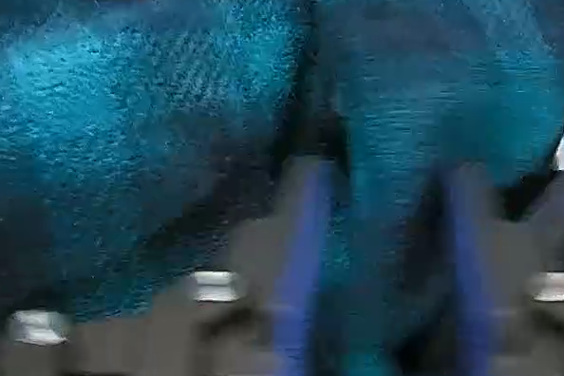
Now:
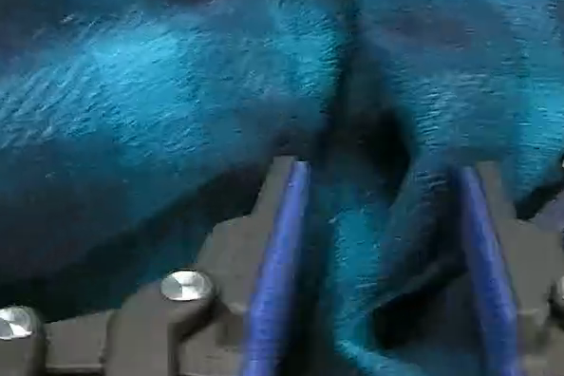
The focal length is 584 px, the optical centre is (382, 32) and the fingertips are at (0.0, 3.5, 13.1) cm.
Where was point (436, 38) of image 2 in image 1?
[405, 29]
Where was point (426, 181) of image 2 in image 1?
[400, 186]
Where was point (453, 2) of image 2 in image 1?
out of view
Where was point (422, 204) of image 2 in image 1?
[398, 209]
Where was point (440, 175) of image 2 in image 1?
[415, 178]
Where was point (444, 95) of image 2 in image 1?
[416, 91]
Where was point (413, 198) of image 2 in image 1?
[387, 204]
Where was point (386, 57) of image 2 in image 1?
[350, 51]
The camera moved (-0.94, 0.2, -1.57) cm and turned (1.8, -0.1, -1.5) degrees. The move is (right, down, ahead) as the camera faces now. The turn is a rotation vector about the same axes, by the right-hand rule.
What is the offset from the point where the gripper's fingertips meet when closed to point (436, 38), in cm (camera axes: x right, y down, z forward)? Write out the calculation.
Same point in image 1: (405, 29)
Lens distortion: small
With the camera's turn undone = (405, 29) rotated by (-1.8, 0.1, 1.5) degrees = (406, 48)
Parallax in x = 406 − 436 = -30 px
Pixels from centre = 406 − 382 = 24 px
Depth = (focal length × move right − pixels from centre × move ahead) ÷ parallax = (584 × (-0.94) − 24 × (-1.57)) ÷ (-30) = (-548.96 − (-37.68)) ÷ (-30) = -511.28 ÷ (-30) = 17.0 cm
Right of the camera = (x − centre x) × depth ÷ focal length = (436 − 382) × 17.0 ÷ 584 = 1.6 cm
Down from the camera = (y − centre y) × depth ÷ focal length = (38 − 32) × 17.0 ÷ 584 = 0.2 cm
From the fingertips = (right, down, depth) − fingertips = (1.6, 0.2, 17.0) − (0.0, 3.5, 13.1) = (1.6, -3.3, 3.9) cm
Between the fingers? no
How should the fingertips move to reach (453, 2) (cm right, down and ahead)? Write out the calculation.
Same point in image 1: out of view, so can't triangulate
Estimated depth ≈ 17.1 cm
Right of the camera = (x − centre x) × depth ÷ focal length = (453 − 382) × 17.1 ÷ 584 = 2.1 cm
Down from the camera = (y − centre y) × depth ÷ focal length = (2 − 32) × 17.1 ÷ 584 = -0.9 cm
From the fingertips = (right, down, depth) − fingertips = (2.1, -0.9, 17.1) − (0.0, 3.5, 13.1) = (2.1, -4.4, 4.0) cm
Between the fingers? no
